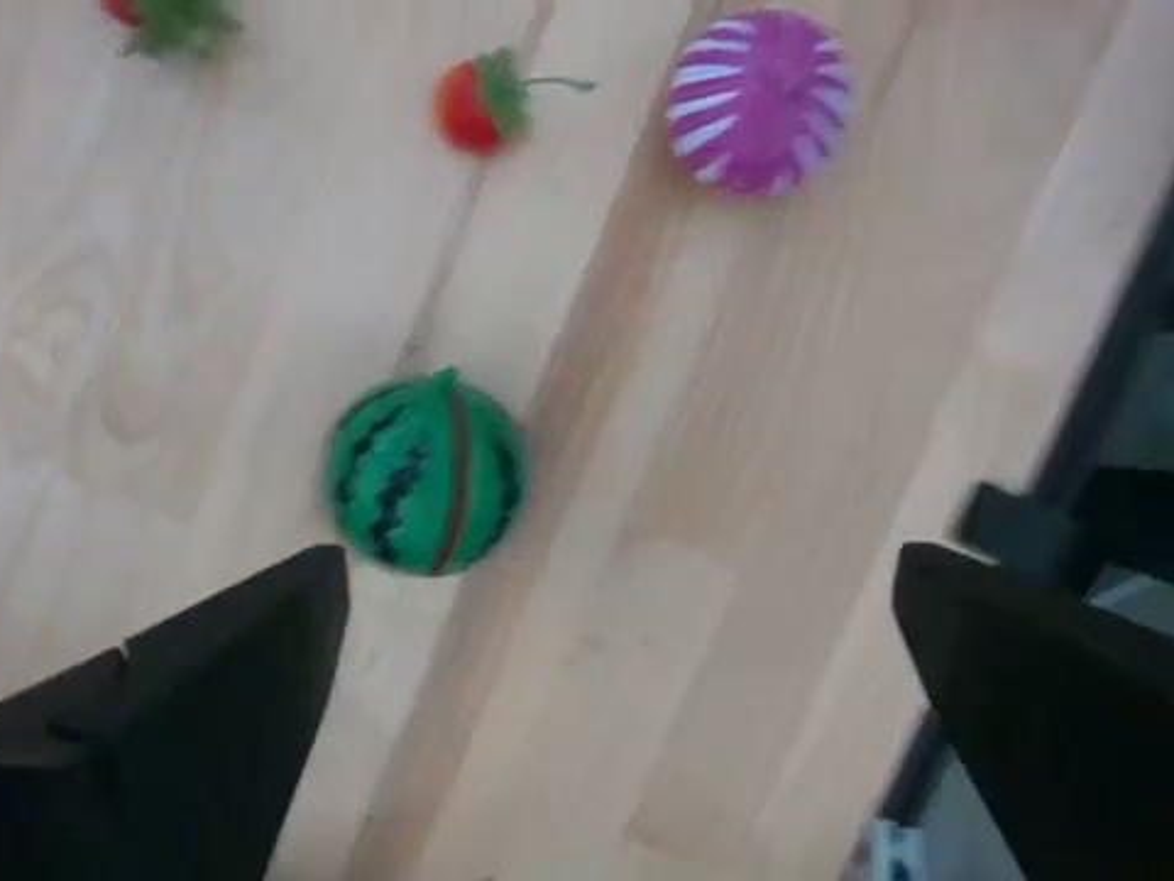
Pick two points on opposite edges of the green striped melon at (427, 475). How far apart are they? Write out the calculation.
Real span ≈ 5.7 cm
Endpoints: (355, 403), (495, 543)
Apparent span = √((495 - 355)² + (543 - 403)²) = 198 px
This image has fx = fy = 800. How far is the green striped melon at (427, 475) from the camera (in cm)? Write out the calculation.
Distance = focal length · real span / apparent span = 800 · 5.7 / 198 = 23.0 cm
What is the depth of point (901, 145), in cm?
27.4
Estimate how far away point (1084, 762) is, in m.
0.074
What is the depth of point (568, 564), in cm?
28.6
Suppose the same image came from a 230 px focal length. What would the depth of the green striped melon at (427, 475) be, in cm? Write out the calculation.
Distance = focal length · real span / apparent span = 230 · 5.7 / 198 = 6.6 cm
